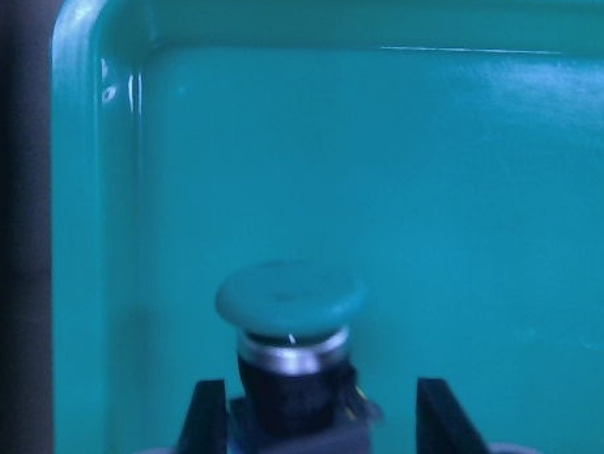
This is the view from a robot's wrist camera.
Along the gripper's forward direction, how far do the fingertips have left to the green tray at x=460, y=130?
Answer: 8.0 cm
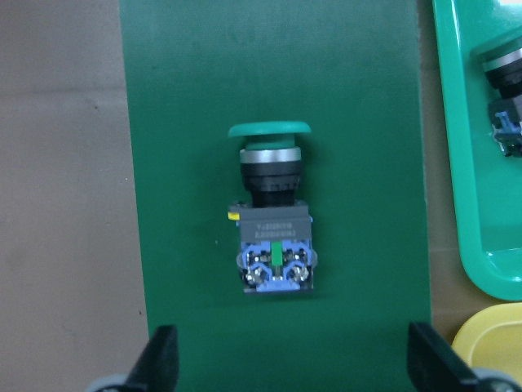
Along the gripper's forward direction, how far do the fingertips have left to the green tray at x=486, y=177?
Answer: 10.8 cm
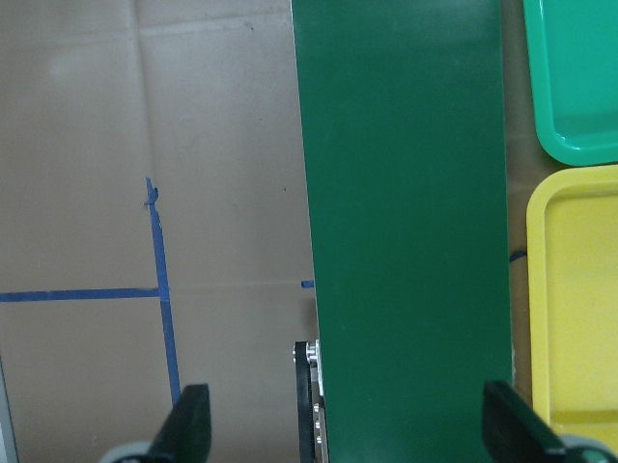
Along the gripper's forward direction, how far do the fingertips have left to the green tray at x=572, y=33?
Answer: 23.4 cm
